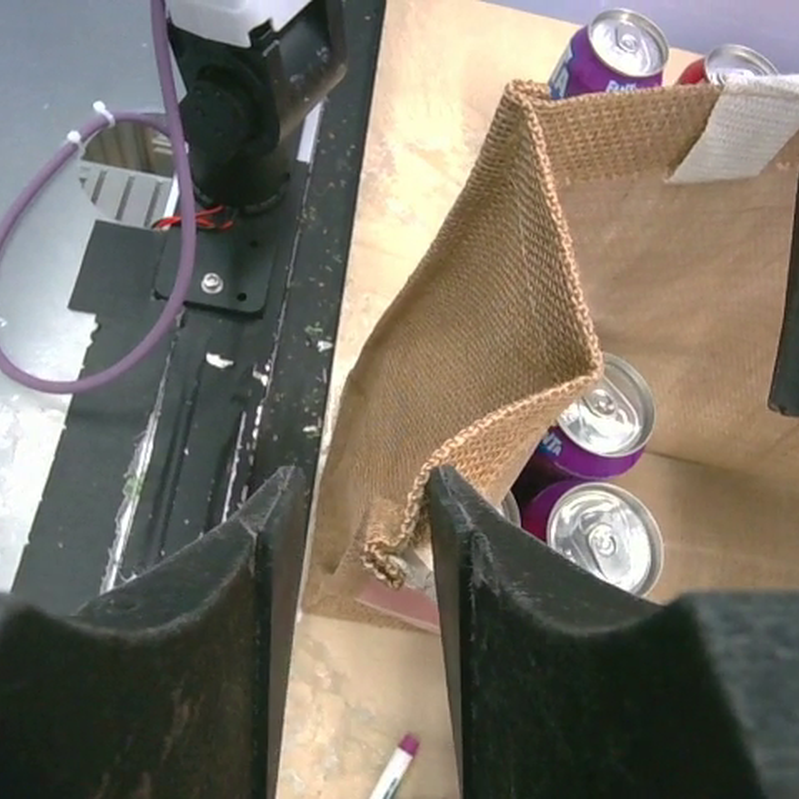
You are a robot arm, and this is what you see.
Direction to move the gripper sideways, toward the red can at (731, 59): right.
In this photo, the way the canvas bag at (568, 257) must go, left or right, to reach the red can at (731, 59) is right.
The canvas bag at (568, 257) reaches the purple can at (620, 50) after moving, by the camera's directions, 4 in right, 7 in up and 9 in forward.
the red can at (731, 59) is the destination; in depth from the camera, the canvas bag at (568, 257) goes farther
